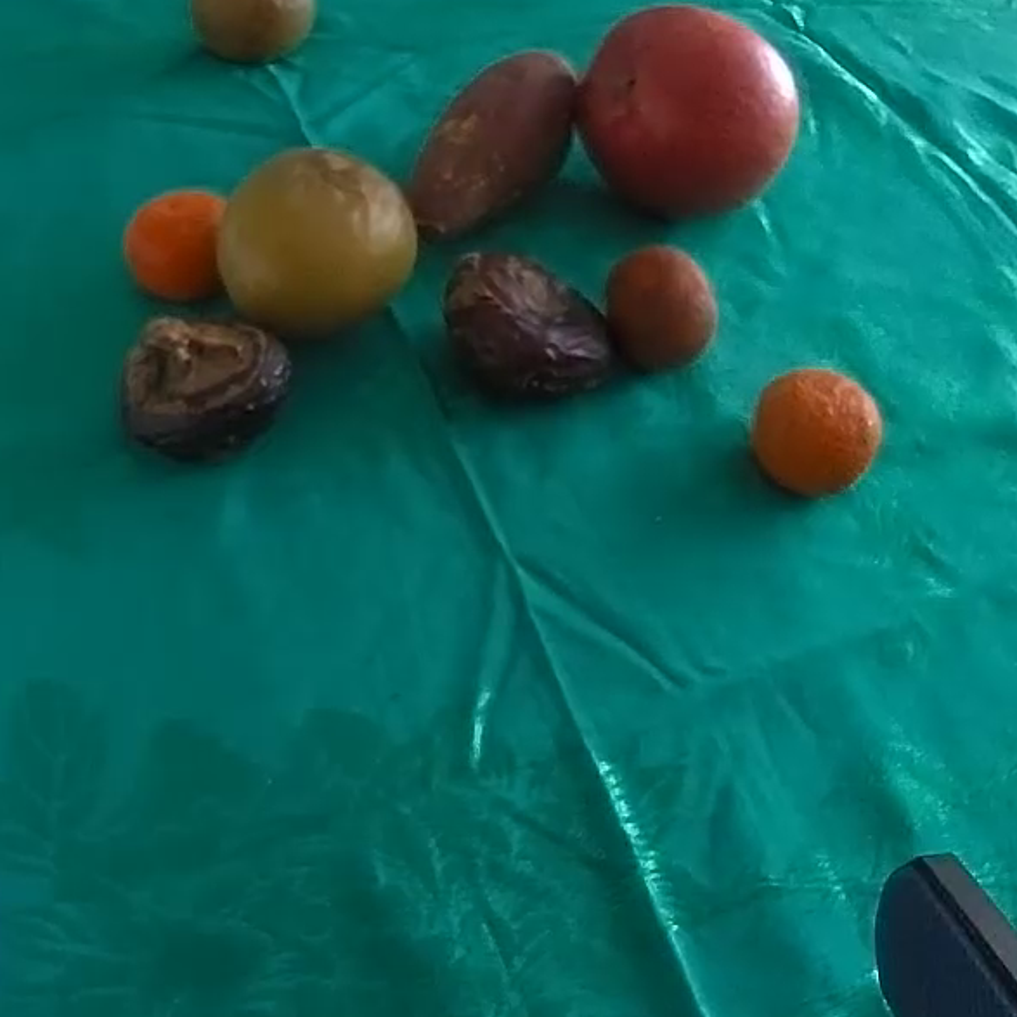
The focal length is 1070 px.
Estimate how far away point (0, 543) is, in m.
0.24
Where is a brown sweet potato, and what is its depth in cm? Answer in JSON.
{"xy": [491, 139], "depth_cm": 29.7}
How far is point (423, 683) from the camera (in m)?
0.22
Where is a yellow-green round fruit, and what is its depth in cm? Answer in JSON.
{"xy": [317, 239], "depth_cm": 25.2}
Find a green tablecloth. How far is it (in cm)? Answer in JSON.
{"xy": [357, 725], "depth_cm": 21.3}
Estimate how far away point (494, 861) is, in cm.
19.6
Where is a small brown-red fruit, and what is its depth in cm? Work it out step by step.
Pixel: (660, 304)
Opposite edges: (641, 250), (680, 368)
Size in pixels = √((680 − 641)² + (368 − 250)²) = 124 px
Physical size ≈ 3.2 cm
Depth = focal length × physical size ÷ size in pixels = 1070 × 3.2 ÷ 124 = 27.6 cm
